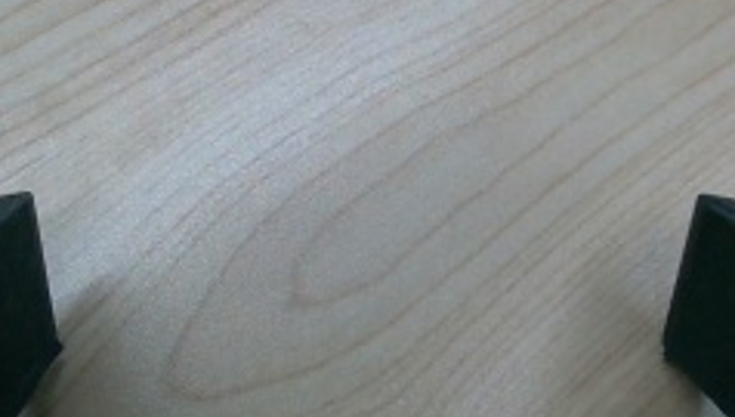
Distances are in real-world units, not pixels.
Query: Could you work out the distance between point (x=640, y=202) and point (x=304, y=294)? No need to be exact. Write numbers in words.
Result: Two inches
Query: From point (x=480, y=1), how far is point (x=81, y=362)? No need to be exact. Write numbers in words.
Result: Four inches
Query: Under 2 inches from the camera, point (x=304, y=294)? Reply YES or NO.
Result: NO
Query: Give me the direct distance from point (x=696, y=270) to point (x=91, y=66). No need to be exact. Write numbers in words.
Result: Four inches
Query: please estimate depth for point (x=91, y=66)
No need to be exact. Write numbers in words.
Result: Five inches
Query: Camera-to-point (x=356, y=146) range? No need to be exact. Write numbers in words.
Result: Four inches
Query: Please tell me the depth of point (x=480, y=1) as seen from the camera. No need to be exact. Write numbers in words.
Result: Five inches
Query: Give the depth of point (x=81, y=362) relative to the camera. No need to be exact. Write numbers in words.
Result: Four inches
